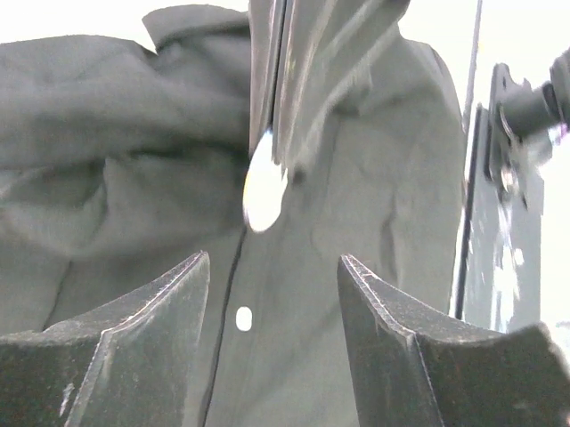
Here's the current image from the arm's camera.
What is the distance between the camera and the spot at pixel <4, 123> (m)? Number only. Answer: 0.162
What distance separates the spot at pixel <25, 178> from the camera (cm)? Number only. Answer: 19.2
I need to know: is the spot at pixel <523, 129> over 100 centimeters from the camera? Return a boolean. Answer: false
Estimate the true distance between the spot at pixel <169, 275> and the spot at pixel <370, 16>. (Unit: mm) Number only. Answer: 118
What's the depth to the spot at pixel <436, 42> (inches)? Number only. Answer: 18.0
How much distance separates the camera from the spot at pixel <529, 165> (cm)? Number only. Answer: 47.4
